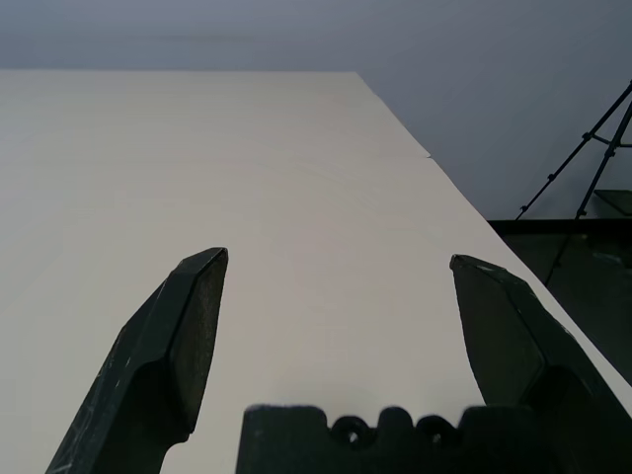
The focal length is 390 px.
Q: How far away does the surface at <242, 354> sit from the point where this was shot in m?
A: 0.215 m
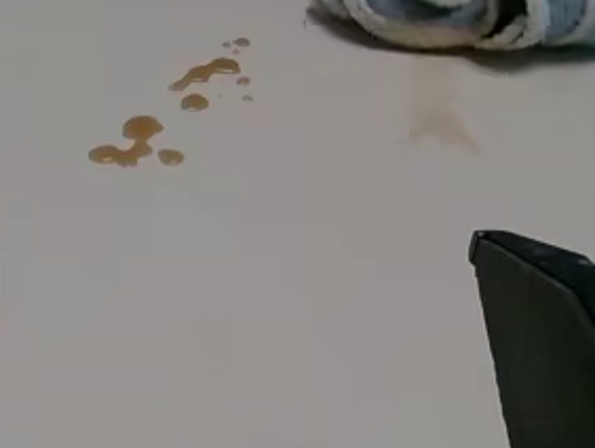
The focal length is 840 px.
Q: How far away does the surface at <528, 411> sit from the point where this was shot in m?
A: 0.111 m
